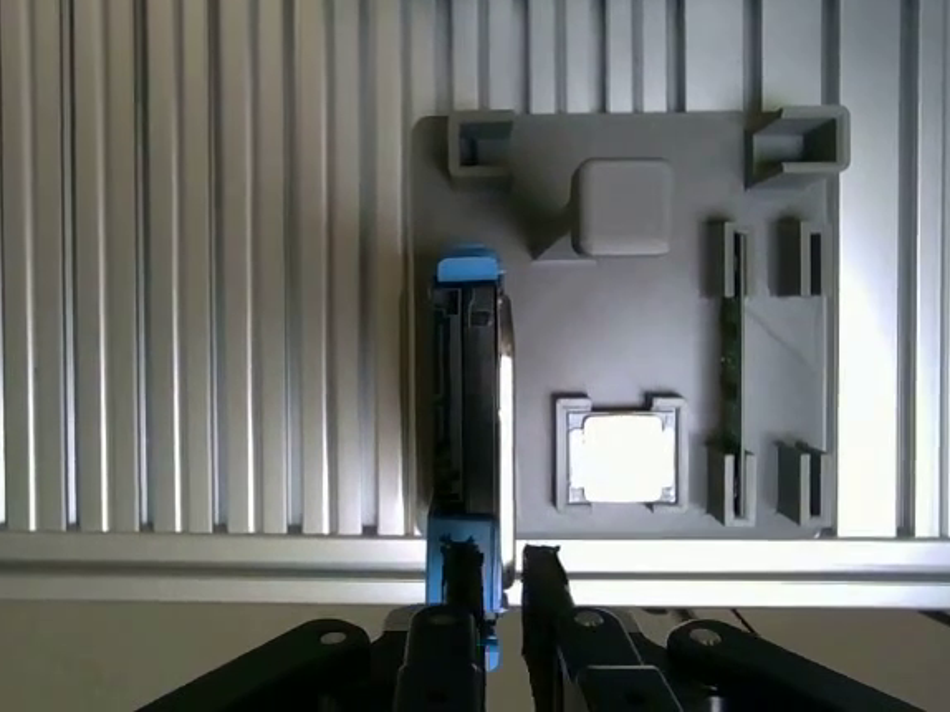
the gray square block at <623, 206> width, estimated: 2.7 centimeters
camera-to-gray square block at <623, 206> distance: 18.9 centimeters
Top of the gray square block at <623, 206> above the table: 14.6 centimeters
